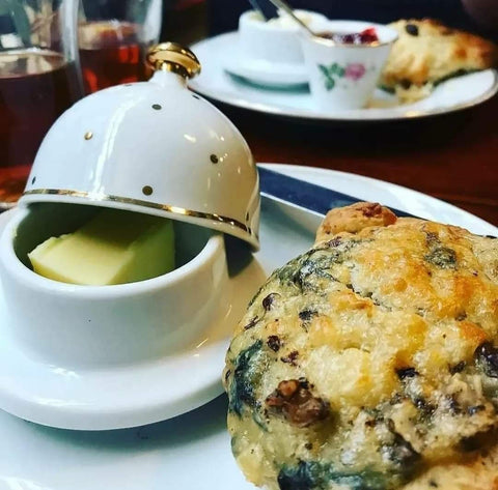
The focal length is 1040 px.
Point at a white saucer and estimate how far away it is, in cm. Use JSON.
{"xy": [263, 68], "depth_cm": 69.1}
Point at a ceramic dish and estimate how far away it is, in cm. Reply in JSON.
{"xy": [271, 49], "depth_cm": 71.8}
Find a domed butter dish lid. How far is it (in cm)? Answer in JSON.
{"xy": [151, 152], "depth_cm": 41.7}
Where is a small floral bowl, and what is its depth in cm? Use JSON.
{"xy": [346, 64], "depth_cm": 64.1}
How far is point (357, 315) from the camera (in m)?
0.368
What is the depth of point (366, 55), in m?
0.636
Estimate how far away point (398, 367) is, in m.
0.354
